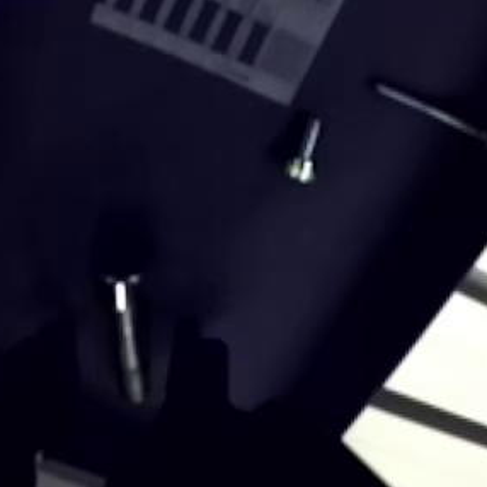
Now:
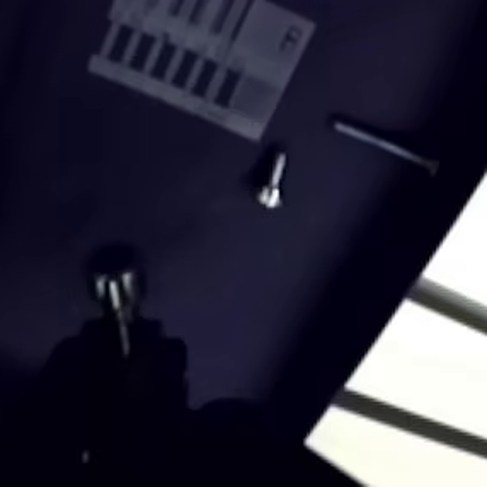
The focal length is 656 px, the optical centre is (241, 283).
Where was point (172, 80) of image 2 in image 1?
[189, 34]
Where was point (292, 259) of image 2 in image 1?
[323, 242]
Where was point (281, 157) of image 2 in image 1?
[315, 124]
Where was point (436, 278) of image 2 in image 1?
[482, 265]
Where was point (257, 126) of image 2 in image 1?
[288, 88]
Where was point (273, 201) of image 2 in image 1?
[305, 176]
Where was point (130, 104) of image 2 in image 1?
[139, 61]
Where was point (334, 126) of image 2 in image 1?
[377, 89]
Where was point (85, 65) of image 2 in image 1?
[88, 15]
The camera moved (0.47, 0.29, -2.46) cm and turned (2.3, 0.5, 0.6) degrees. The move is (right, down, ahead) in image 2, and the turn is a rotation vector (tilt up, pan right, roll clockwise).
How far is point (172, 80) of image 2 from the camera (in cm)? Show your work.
Match in image 1: (189, 34)
Lens distortion: too large to triangulate
Depth ≈ 16.6 cm
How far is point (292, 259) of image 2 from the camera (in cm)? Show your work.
Match in image 1: (323, 242)
Lens distortion: small
Without the rotation = (323, 242) rotated by (-2.3, -0.5, -0.6) degrees = (317, 268)
Shift in x = 317 - 292 = 25 px
Pixels from centre = 317 - 241 = 76 px
Depth = (focal length * move right - pixels from centre * move ahead) / shift = (656 * 0.47 - 76 * (-2.46)) / 25 = (308.32 - (-186.96)) / 25 = 495.28 / 25 = 19.8 cm
